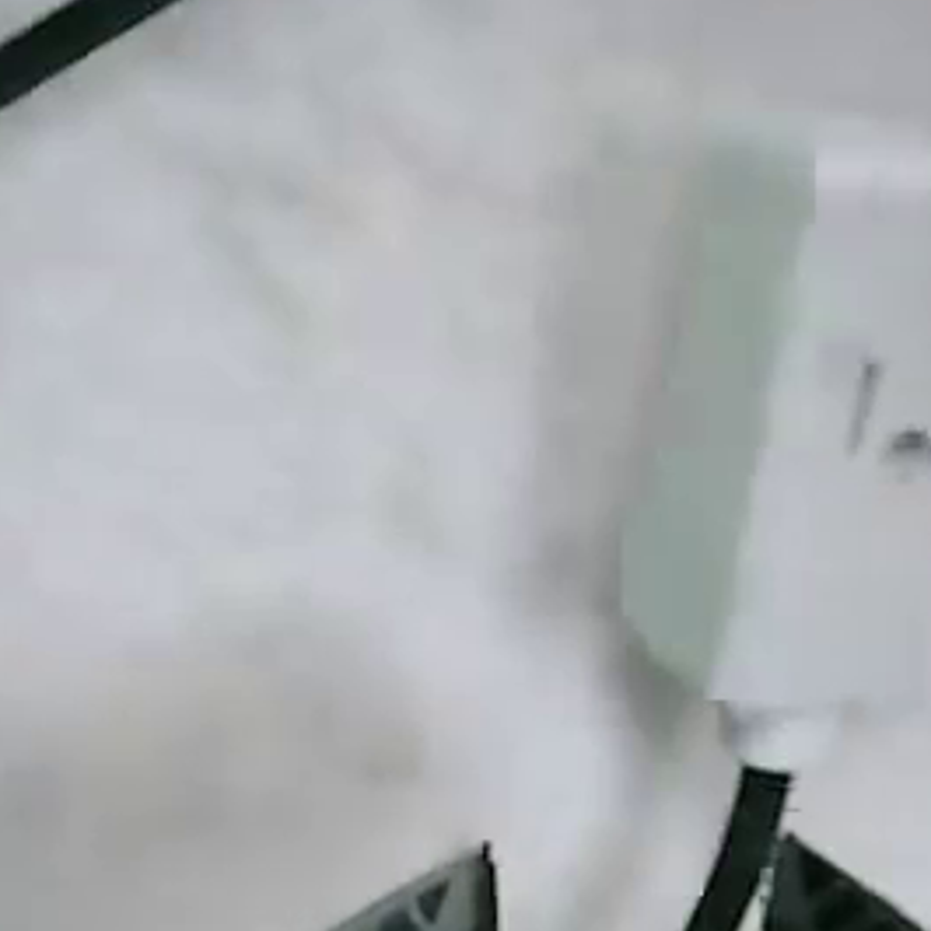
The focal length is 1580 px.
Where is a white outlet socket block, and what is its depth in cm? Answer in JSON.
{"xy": [852, 302], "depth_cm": 15.0}
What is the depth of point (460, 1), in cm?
14.2
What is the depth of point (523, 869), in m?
0.173
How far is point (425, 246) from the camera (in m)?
0.150
